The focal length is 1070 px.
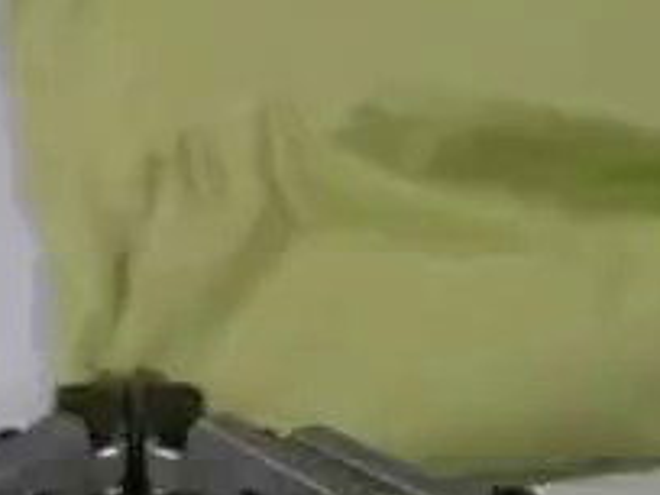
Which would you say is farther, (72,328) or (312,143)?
(312,143)

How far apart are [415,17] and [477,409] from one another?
0.678ft

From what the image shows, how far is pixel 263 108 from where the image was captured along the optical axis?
0.351m

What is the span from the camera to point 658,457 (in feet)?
0.858

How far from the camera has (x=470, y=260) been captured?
0.975 ft

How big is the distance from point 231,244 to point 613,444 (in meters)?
0.100

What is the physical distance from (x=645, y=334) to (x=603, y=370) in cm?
1.6

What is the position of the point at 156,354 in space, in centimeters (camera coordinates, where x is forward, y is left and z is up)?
(25.9, 4.2, -2.6)

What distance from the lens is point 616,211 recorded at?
0.323m

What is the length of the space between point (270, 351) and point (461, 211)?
3.05 inches

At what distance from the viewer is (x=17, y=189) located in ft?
1.072

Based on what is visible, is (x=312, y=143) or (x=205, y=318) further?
(x=312, y=143)

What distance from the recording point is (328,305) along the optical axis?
277 millimetres

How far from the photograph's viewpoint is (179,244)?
28.8 centimetres

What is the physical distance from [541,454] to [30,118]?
0.632ft

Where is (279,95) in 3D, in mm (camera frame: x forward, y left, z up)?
(361, 17, 51)

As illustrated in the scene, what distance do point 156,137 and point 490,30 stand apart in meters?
0.141

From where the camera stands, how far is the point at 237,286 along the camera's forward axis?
280 millimetres

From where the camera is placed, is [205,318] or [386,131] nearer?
[205,318]

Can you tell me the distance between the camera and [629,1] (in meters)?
0.432

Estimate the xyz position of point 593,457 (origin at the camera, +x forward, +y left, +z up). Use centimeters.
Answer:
(25.6, -5.3, -4.4)
